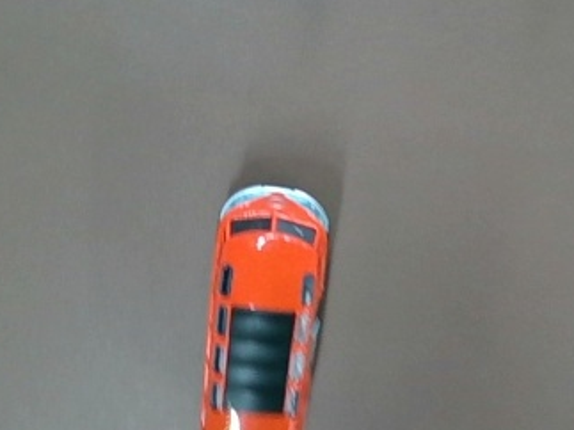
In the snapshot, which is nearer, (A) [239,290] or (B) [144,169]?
(A) [239,290]

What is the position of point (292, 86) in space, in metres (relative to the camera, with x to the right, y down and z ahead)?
(0.003, -0.058, 0.324)

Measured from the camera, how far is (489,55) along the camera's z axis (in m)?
0.321

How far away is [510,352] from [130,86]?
0.232 m

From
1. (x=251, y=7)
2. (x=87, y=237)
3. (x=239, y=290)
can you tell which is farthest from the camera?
(x=87, y=237)

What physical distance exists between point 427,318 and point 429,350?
0.060 ft

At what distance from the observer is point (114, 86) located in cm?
32.4

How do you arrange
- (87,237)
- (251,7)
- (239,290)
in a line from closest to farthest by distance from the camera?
1. (239,290)
2. (251,7)
3. (87,237)

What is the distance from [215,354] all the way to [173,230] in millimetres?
68

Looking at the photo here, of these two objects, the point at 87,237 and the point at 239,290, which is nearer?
the point at 239,290

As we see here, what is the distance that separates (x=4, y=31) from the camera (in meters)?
0.318

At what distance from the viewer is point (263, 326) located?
0.295m

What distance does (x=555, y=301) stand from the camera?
0.348 meters

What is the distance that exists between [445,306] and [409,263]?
0.030 metres

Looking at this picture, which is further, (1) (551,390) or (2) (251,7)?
(1) (551,390)

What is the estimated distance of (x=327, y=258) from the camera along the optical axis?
34.3 centimetres

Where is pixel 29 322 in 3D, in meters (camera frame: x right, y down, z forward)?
(-0.127, 0.054, 0.349)

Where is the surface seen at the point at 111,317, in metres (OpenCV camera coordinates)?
(-0.087, 0.051, 0.349)

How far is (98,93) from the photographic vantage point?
0.324 meters

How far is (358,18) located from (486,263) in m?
0.135

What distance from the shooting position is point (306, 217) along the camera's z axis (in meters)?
0.308

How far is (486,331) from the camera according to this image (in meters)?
0.352

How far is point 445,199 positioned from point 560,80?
3.07 inches
